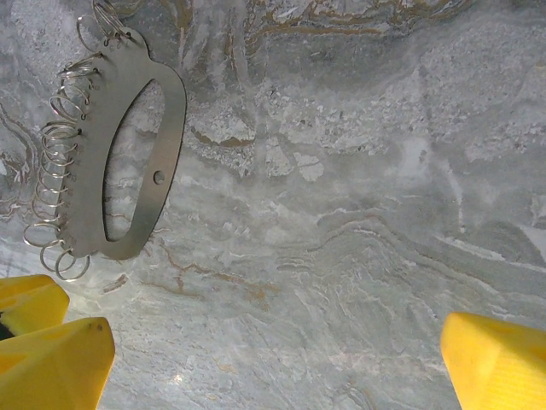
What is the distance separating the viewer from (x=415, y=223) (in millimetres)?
143

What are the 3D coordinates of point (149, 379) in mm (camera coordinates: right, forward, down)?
(-78, 206, 109)

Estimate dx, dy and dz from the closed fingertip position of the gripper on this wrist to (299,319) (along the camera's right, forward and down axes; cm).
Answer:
(1.2, 7.2, 2.1)

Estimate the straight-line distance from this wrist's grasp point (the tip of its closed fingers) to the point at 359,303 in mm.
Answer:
72

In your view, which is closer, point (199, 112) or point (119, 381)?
point (199, 112)

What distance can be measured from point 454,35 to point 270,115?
0.281 feet

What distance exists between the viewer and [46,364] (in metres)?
0.07

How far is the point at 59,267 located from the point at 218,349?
13.7 cm

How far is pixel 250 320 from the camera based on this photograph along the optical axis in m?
0.18

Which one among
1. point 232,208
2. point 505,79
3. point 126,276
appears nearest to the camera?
point 505,79

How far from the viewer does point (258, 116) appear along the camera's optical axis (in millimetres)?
170

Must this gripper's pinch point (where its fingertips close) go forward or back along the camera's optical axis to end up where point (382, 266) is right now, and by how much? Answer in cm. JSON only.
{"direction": "forward", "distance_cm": 5.5}

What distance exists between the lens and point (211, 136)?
0.18m

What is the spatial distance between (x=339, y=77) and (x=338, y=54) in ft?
0.04

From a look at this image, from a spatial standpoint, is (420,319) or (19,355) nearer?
(19,355)

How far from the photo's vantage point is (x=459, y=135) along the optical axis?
135 millimetres

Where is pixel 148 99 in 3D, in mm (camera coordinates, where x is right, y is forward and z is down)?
(-75, 198, -63)

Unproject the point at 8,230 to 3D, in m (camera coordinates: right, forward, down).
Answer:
(-0.208, 0.258, 0.019)

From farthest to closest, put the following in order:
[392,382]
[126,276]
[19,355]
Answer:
[126,276], [392,382], [19,355]

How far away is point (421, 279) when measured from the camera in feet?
0.47

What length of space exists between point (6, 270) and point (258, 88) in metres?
0.25

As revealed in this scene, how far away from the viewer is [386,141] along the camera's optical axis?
146 millimetres

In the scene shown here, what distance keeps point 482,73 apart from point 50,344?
0.17 m

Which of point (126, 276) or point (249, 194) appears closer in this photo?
point (249, 194)

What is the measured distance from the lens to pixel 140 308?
0.21 metres

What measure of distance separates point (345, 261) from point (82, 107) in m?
0.20

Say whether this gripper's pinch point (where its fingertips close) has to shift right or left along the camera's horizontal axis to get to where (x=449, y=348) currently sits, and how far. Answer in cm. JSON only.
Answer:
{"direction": "right", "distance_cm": 4.8}
